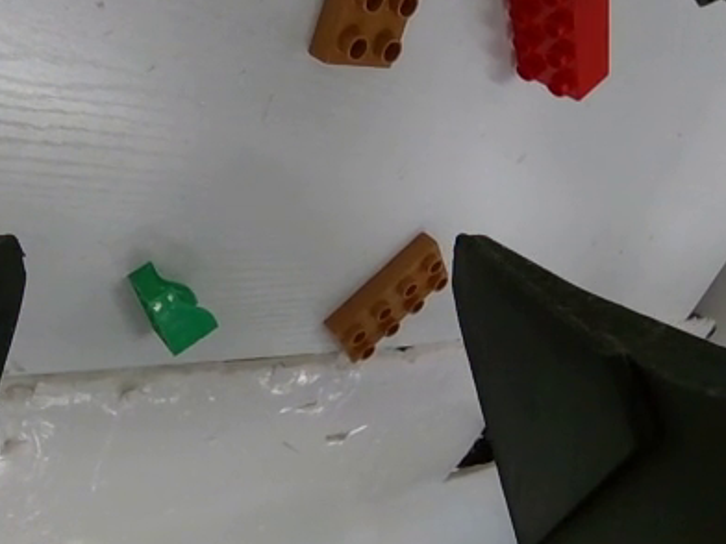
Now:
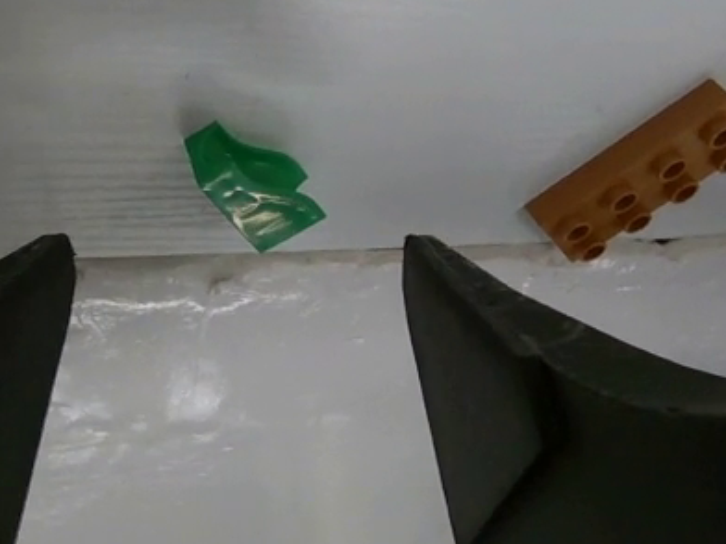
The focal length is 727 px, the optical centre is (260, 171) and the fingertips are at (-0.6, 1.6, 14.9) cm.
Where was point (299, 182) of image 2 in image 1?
[196, 304]
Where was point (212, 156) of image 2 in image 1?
[149, 283]
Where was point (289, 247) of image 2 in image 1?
[184, 355]
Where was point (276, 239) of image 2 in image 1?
[187, 343]
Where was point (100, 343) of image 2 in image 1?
[32, 452]
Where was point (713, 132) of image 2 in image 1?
[429, 264]
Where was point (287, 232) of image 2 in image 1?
[194, 337]
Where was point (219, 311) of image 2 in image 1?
[123, 417]
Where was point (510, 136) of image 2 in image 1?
[317, 270]
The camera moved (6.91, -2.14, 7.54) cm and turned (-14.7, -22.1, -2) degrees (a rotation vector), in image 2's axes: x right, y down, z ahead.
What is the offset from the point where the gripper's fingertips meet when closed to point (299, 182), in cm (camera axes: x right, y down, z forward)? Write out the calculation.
Same point in image 1: (196, 304)
Lens distortion: small
Without the rotation = (196, 304) rotated by (14.7, 22.1, 2) degrees = (482, 118)
Disparity in x = 482 − 299 = 183 px
Pixels from centre = 482 − 260 = 222 px
Depth = (focal length × move right − pixels from centre × move ahead) ÷ disparity = (727 × 6.91 − 222 × 7.54) ÷ 183 = (5023.57 − 1673.88) ÷ 183 = 3349.69 ÷ 183 = 18.3 cm
Right of the camera = (x − centre x) × depth ÷ focal length = (299 − 260) × 18.3 ÷ 727 = 1.0 cm
Down from the camera = (y − centre y) × depth ÷ focal length = (182 − 171) × 18.3 ÷ 727 = 0.3 cm
From the fingertips = (right, down, depth) − fingertips = (1.0, 0.3, 18.3) − (-0.6, 1.6, 14.9) = (1.6, -1.3, 3.4) cm
Between the fingers? no
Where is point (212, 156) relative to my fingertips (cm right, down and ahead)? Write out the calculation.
Same point in image 1: (149, 283)
Lens distortion: small
Without the rotation = (149, 283) rotated by (14.7, 22.1, 2) degrees = (434, 94)
Disparity in x = 434 − 212 = 222 px
Pixels from centre = 434 − 260 = 174 px
Depth = (focal length × move right − pixels from centre × move ahead) ÷ disparity = (727 × 6.91 − 174 × 7.54) ÷ 222 = (5023.57 − 1311.96) ÷ 222 = 3711.61 ÷ 222 = 16.7 cm
Right of the camera = (x − centre x) × depth ÷ focal length = (212 − 260) × 16.7 ÷ 727 = -1.1 cm
Down from the camera = (y − centre y) × depth ÷ focal length = (156 − 171) × 16.7 ÷ 727 = -0.3 cm
From the fingertips = (right, down, depth) − fingertips = (-1.1, -0.3, 16.7) − (-0.6, 1.6, 14.9) = (-0.5, -1.9, 1.8) cm
Between the fingers? no
